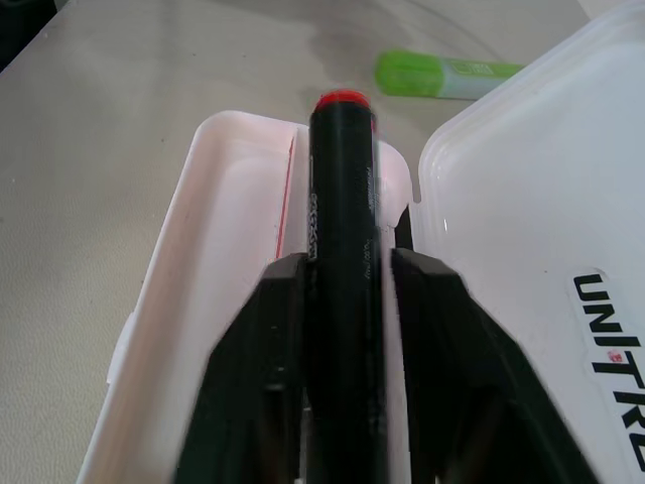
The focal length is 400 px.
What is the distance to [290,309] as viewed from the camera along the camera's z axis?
0.071 metres

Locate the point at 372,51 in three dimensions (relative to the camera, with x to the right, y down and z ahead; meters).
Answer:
(0.039, -0.134, 0.278)

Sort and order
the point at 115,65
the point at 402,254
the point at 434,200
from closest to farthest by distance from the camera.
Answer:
the point at 402,254 → the point at 434,200 → the point at 115,65

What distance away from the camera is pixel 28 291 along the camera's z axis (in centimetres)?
14.2

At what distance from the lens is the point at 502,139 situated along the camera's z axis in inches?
5.99

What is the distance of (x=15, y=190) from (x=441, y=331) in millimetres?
181

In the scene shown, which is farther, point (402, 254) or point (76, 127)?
point (76, 127)

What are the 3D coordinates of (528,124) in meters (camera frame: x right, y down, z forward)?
(0.077, -0.043, 0.144)

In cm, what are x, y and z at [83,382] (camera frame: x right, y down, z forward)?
(-7.5, 4.5, 12.7)

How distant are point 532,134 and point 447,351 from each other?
11.1 cm

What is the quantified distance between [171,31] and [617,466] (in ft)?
0.962

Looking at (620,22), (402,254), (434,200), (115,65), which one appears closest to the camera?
(402,254)

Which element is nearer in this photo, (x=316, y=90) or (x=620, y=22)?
(x=620, y=22)

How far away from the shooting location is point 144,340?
0.137m

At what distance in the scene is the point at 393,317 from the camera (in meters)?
0.104

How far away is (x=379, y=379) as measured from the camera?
84mm

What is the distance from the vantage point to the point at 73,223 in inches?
6.31

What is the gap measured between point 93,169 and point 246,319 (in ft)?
0.480

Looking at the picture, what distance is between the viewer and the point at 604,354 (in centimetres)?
10.2

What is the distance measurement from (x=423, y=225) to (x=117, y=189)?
0.134 m

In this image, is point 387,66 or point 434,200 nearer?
point 434,200

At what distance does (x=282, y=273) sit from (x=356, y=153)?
0.130 ft

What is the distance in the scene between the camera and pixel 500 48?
0.318 metres
